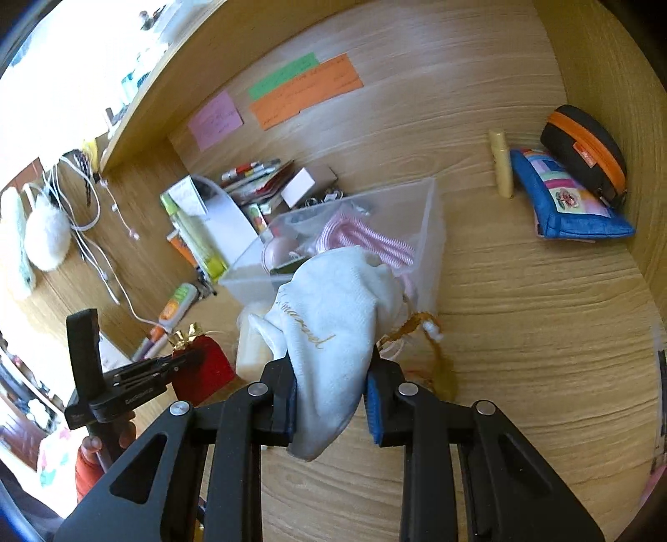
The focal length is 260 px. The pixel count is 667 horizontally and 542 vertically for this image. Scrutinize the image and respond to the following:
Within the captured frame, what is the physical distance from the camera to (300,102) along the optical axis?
1.187 feet

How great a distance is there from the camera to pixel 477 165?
33.0 centimetres

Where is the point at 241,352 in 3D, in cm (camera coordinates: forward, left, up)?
(22.3, 8.1, -7.0)

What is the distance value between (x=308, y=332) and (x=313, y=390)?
24 millimetres

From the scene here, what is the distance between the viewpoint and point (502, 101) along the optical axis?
0.794 ft

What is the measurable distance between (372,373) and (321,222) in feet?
1.077

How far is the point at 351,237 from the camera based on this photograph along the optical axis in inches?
10.37

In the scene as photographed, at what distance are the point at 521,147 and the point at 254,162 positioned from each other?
0.494 meters

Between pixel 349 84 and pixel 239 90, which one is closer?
pixel 349 84

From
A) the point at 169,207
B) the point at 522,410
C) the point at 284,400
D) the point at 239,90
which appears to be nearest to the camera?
the point at 284,400

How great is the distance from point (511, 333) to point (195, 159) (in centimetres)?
67.3

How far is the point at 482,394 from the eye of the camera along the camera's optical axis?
0.152 m

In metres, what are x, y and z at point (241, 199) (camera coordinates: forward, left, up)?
(0.410, 0.149, 0.134)

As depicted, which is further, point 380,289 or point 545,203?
point 545,203

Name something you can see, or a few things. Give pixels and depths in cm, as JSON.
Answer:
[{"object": "white pouch", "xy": [329, 317], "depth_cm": 10.3}]

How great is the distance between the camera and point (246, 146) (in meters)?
0.457

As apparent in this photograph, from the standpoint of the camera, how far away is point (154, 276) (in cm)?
47.0

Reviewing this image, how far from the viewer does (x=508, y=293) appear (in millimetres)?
203
